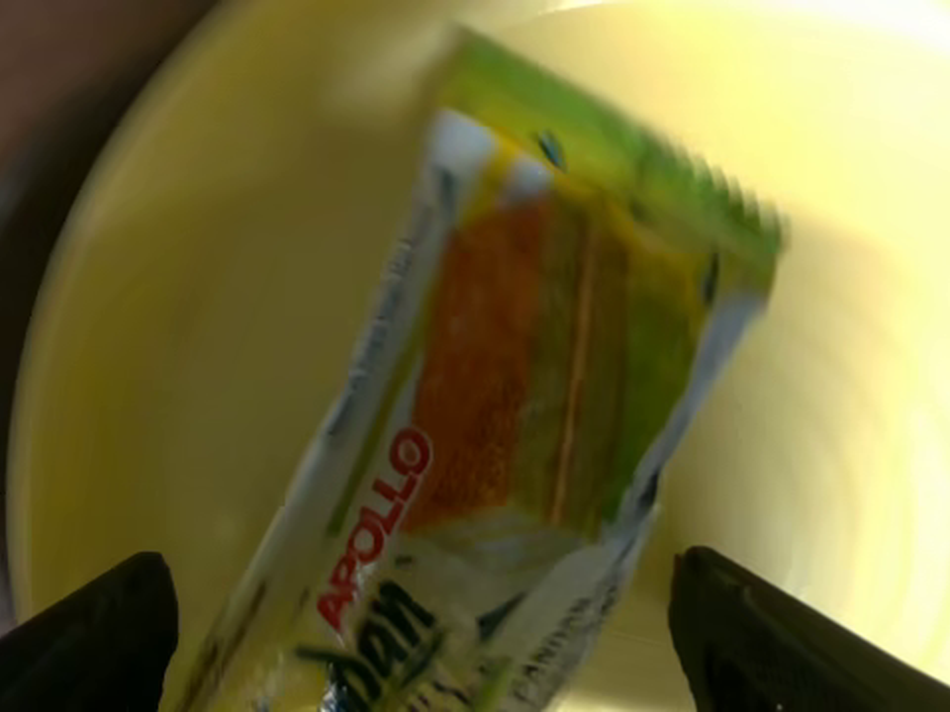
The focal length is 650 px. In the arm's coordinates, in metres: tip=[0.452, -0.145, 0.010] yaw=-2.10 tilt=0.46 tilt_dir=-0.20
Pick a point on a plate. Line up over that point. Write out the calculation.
Plate: at (857, 467)
Spot straight below the gripper: (410, 584)
Gap right in the image ≈ 0.066 m
Gap up in the image ≈ 0.019 m
Image right, in the arm's axes = (cos(yaw), sin(yaw)) = (cos(-2.10), sin(-2.10)) = (-0.505, -0.863)
Image up, in the arm's axes = (-sin(yaw), cos(yaw)) = (0.863, -0.505)
Move = gap right × image right + gap up × image up = 0.066 × (-0.505, -0.863) + 0.019 × (0.863, -0.505) = (-0.017, -0.067) m
Goal = tip + move = (0.452, -0.145) + (-0.017, -0.067) = (0.435, -0.212) m
Distance to move = √((-0.017)² + (-0.067)²) = 0.069 m
Lined up to begin with (within 0.02 m)? 0.069 ≥ 0.02, so no
